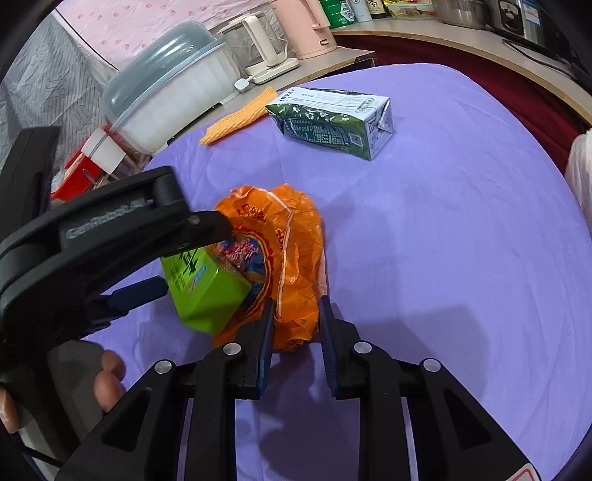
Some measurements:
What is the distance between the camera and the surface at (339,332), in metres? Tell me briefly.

Looks like 0.088 m.

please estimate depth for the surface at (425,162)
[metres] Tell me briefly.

Depth: 0.156 m.

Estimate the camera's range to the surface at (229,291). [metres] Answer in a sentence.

The surface at (229,291) sits about 0.115 m away.

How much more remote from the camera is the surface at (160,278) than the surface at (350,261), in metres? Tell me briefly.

0.030 m farther.

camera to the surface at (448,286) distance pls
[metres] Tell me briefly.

0.111 m, roughly.

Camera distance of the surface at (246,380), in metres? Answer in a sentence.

The surface at (246,380) sits about 0.065 m away.

